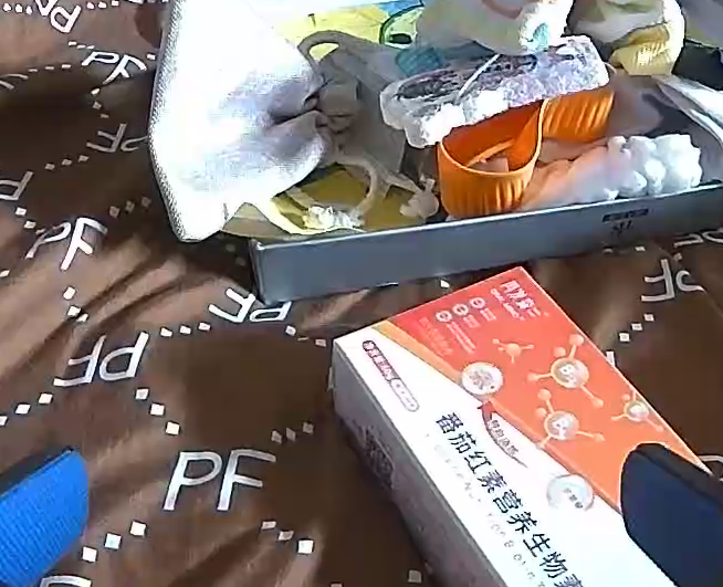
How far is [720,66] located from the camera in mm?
358

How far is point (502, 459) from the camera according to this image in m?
0.242

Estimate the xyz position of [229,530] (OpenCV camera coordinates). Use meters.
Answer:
(-0.041, 0.073, 0.248)

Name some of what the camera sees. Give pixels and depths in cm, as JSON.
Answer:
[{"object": "white crumpled cloth", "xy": [237, 107], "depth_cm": 35.4}, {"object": "orange-and-white cardboard tablet box", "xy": [509, 465], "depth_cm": 24.1}, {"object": "orange silicone strap", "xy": [498, 159], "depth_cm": 36.2}, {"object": "shallow grey rectangular metal tray", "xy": [520, 232], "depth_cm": 36.0}]

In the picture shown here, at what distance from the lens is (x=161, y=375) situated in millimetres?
296

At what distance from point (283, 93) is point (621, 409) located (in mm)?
215

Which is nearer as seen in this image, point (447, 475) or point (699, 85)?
point (447, 475)

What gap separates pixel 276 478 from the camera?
0.877 feet

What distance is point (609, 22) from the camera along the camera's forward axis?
37.5 cm

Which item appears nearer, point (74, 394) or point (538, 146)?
point (74, 394)

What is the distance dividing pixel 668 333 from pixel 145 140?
0.267 meters

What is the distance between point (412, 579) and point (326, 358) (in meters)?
0.104

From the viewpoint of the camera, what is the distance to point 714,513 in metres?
0.102

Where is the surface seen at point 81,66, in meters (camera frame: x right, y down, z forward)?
(-0.142, -0.114, 0.395)

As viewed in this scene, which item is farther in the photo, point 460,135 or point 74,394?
point 460,135

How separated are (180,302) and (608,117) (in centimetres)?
22.0

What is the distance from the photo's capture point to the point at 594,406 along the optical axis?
25.6 cm

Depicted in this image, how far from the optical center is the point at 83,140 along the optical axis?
398 millimetres
